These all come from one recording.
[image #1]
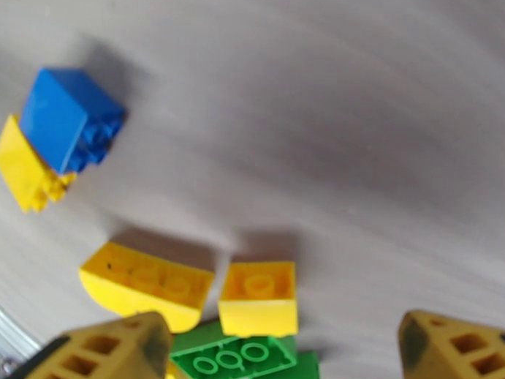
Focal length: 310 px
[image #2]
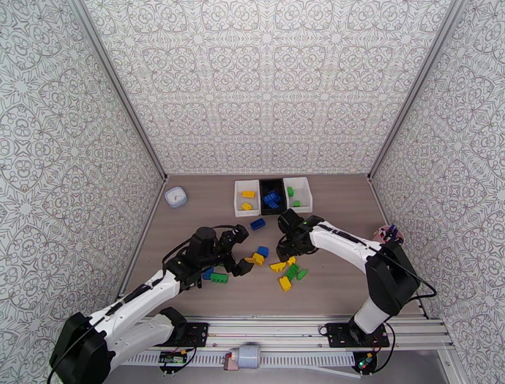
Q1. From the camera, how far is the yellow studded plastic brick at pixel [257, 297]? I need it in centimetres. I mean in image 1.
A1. 11.7cm

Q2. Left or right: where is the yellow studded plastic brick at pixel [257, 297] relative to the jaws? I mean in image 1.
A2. left

